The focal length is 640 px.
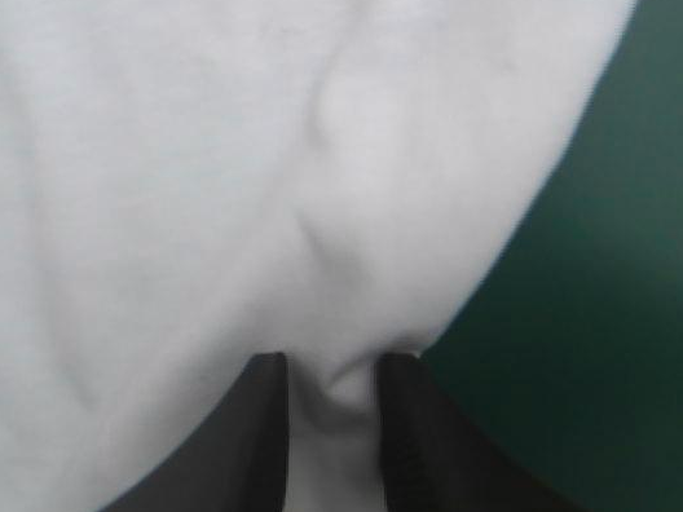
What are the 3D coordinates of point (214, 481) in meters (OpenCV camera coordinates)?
(-0.015, 0.027, 0.078)

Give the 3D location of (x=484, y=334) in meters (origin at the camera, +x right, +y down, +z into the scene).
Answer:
(0.024, 0.013, 0.110)

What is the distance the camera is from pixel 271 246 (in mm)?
112

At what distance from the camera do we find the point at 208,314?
118 mm

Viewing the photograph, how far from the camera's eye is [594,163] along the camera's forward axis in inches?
3.86

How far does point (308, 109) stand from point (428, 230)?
28 millimetres

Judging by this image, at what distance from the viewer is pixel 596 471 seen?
0.113 m

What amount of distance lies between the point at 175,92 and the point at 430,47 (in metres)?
0.044

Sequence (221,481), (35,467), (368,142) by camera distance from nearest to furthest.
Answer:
(221,481) < (368,142) < (35,467)

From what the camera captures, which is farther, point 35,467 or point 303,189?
point 35,467

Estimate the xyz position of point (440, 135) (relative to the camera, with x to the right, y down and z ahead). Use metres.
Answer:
(0.016, -0.019, 0.102)

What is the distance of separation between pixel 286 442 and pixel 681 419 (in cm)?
6.6

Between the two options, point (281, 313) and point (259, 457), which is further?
point (281, 313)

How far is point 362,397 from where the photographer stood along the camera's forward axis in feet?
0.387

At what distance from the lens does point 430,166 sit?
0.337 ft

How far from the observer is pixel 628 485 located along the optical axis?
0.112m

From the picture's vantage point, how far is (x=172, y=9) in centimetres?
10.4

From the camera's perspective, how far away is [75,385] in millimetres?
131

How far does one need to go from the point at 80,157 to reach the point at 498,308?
7.9 centimetres

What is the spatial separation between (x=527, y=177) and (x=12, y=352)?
0.350 ft

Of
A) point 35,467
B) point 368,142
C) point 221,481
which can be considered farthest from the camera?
point 35,467

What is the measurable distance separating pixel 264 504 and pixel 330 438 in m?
0.031
